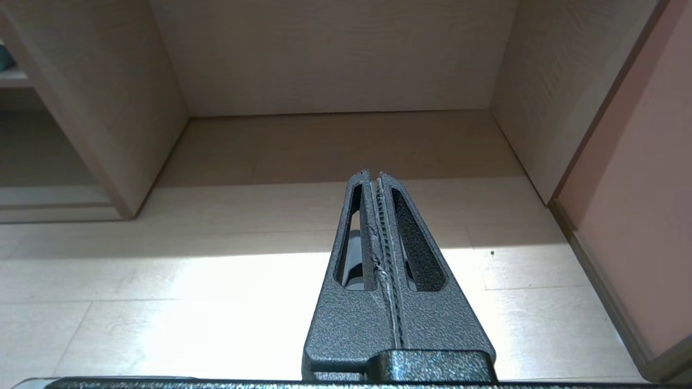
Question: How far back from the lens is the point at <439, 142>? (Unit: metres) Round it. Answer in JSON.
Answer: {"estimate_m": 1.19}

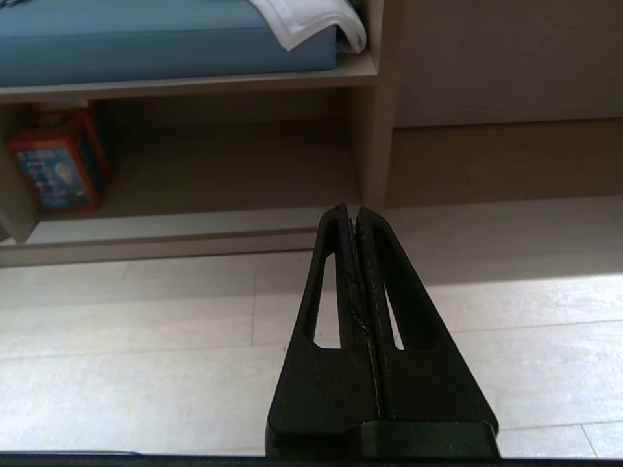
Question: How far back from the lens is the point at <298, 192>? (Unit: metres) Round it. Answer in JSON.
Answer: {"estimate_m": 1.05}

